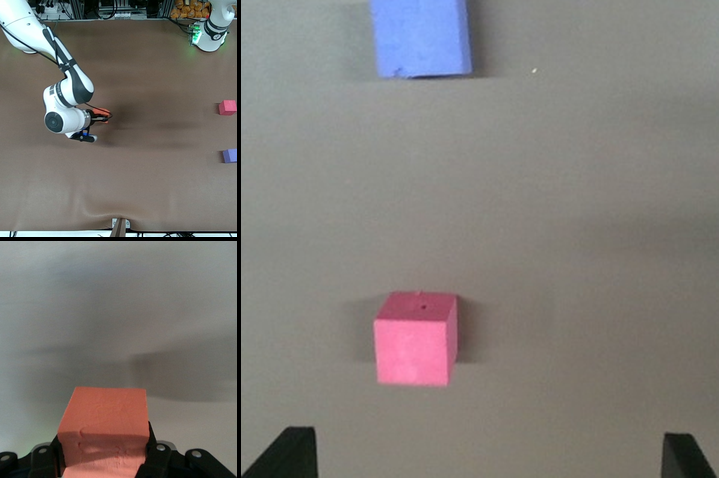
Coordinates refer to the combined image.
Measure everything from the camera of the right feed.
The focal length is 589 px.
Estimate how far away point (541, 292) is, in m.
0.529
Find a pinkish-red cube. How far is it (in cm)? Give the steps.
Position in the image: (414, 338)
Edge pixels: (416, 292), (416, 385)
Size in pixels = 385 − 292 = 93 px
Physical size ≈ 8.0 cm
Distance = focal length × physical size ÷ size in pixels = 589 × 8.0 ÷ 93 = 50.7 cm
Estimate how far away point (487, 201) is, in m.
0.506
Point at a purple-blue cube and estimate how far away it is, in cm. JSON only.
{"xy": [419, 29], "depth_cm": 41.1}
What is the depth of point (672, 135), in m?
0.485
